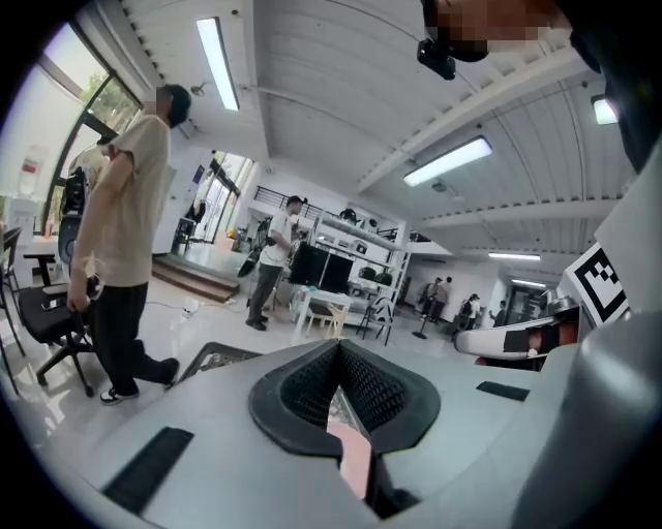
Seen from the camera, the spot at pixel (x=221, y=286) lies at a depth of 90.8 in.
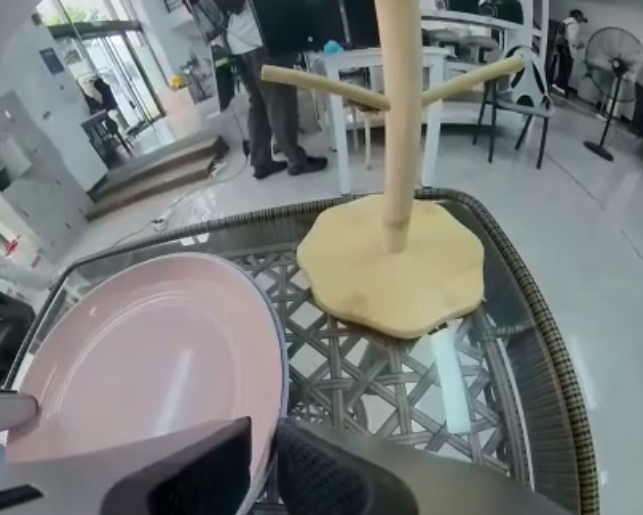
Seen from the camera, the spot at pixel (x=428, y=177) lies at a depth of 55.9 in.
